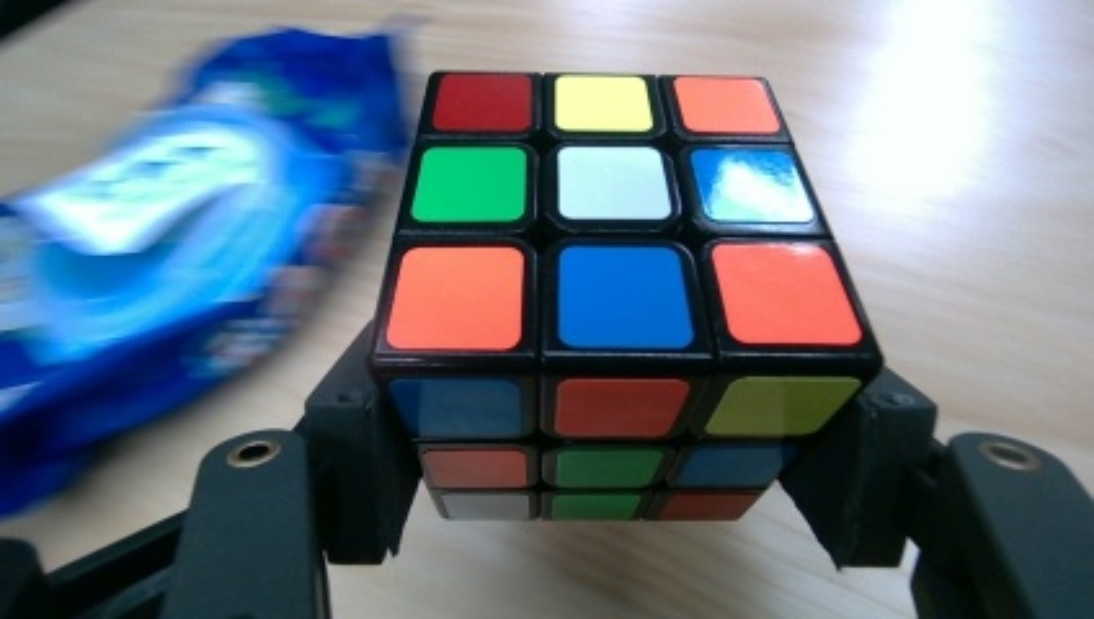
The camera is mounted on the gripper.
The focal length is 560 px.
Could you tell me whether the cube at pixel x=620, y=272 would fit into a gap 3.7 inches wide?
yes
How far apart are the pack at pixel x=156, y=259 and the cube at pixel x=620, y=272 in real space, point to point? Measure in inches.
about 6.6 inches
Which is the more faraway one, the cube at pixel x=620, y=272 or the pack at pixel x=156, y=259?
the pack
